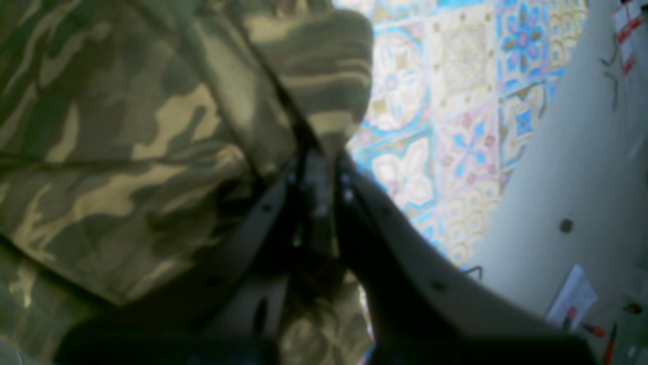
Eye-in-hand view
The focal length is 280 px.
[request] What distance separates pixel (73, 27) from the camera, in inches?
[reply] ~5.1 in.
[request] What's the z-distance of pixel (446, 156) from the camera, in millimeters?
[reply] ~279 mm.
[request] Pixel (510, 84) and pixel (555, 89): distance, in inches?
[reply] ~3.4 in.
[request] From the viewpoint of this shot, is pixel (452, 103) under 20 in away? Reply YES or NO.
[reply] YES.
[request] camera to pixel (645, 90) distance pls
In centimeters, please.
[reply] ~43.4 cm.
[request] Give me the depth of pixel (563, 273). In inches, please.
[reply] ~17.1 in.
